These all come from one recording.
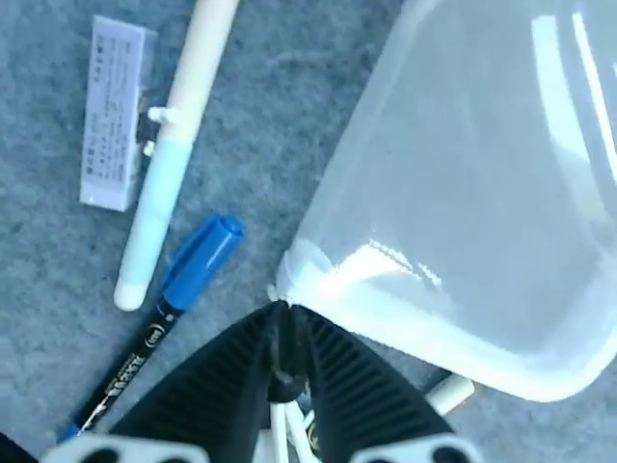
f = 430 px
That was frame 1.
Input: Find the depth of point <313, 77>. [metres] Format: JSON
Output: {"value_m": 0.153}
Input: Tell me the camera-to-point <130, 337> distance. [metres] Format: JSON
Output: {"value_m": 0.183}
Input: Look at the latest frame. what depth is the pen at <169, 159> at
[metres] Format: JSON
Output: {"value_m": 0.151}
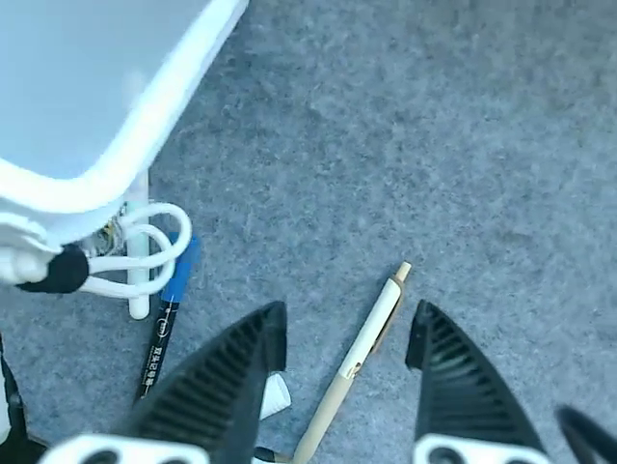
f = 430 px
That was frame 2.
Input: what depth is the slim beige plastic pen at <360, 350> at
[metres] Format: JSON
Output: {"value_m": 0.258}
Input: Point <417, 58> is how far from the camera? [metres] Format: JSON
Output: {"value_m": 0.260}
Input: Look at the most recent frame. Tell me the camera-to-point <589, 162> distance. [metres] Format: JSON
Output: {"value_m": 0.265}
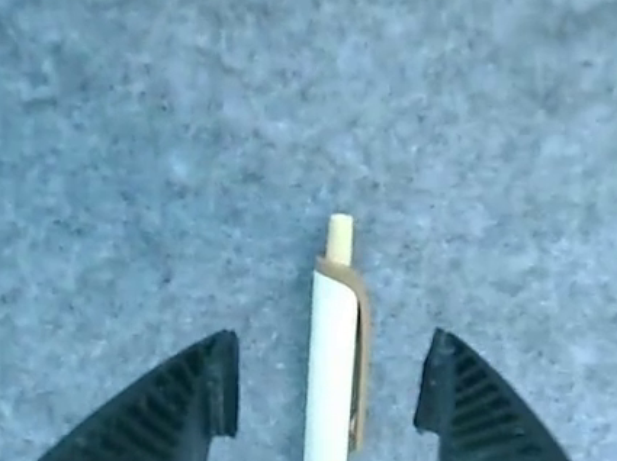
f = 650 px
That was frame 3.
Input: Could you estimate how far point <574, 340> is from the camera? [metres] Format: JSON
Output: {"value_m": 0.159}
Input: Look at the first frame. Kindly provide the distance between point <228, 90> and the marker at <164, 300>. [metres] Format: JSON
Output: {"value_m": 0.082}
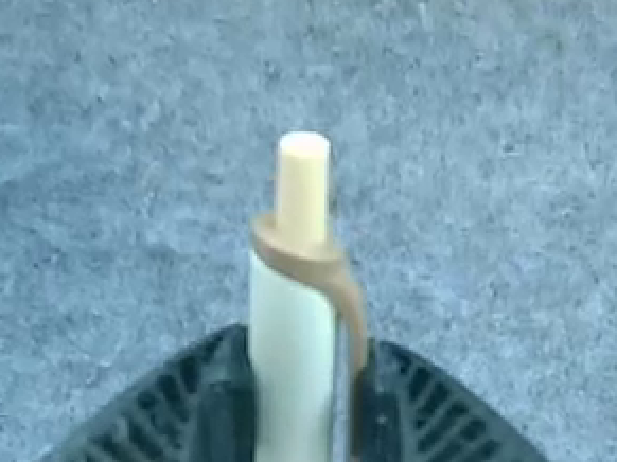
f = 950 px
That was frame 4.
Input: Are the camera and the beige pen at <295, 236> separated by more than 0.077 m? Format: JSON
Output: {"value": true}
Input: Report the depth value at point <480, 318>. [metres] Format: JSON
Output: {"value_m": 0.266}
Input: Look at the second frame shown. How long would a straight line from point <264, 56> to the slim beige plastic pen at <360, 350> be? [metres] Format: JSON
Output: {"value_m": 0.183}
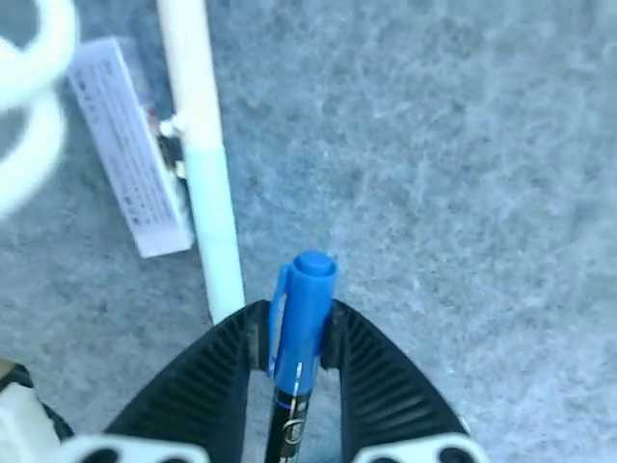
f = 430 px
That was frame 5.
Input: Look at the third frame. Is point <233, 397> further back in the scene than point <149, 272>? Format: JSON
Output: {"value": false}
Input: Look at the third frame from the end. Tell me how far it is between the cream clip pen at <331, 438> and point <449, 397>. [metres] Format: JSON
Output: {"value_m": 0.054}
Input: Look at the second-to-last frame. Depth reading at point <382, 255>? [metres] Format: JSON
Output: {"value_m": 0.271}
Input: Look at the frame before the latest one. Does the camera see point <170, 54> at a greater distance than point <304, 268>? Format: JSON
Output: {"value": true}
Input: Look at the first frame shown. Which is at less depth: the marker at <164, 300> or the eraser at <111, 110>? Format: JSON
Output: {"value": "eraser"}
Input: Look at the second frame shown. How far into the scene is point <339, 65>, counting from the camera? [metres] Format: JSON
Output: {"value_m": 0.259}
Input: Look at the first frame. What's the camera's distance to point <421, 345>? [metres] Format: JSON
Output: {"value_m": 0.181}
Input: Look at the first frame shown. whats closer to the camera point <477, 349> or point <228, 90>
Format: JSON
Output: {"value": "point <228, 90>"}
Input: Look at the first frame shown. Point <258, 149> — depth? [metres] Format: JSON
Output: {"value_m": 0.159}
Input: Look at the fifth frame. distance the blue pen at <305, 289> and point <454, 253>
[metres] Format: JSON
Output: {"value_m": 0.060}
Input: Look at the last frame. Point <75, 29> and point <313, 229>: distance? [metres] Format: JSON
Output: {"value_m": 0.090}
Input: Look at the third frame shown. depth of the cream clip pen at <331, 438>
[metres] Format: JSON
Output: {"value_m": 0.156}
